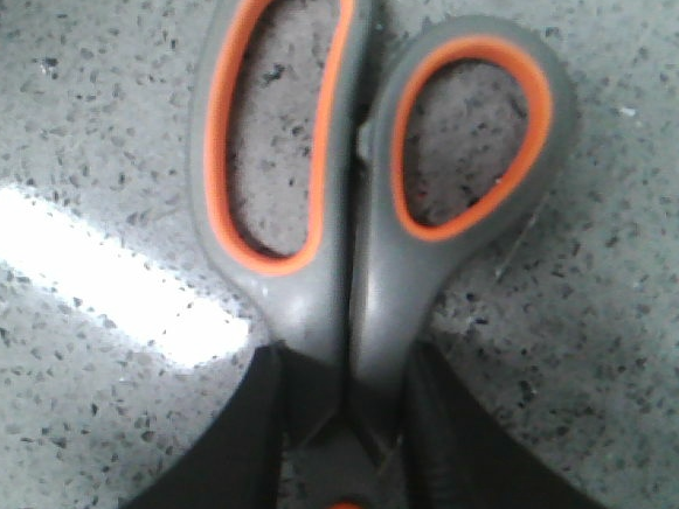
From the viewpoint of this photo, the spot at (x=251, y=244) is 12.7 centimeters away.
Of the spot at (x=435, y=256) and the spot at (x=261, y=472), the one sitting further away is the spot at (x=435, y=256).
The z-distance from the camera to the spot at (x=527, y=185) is 11.0 centimeters.
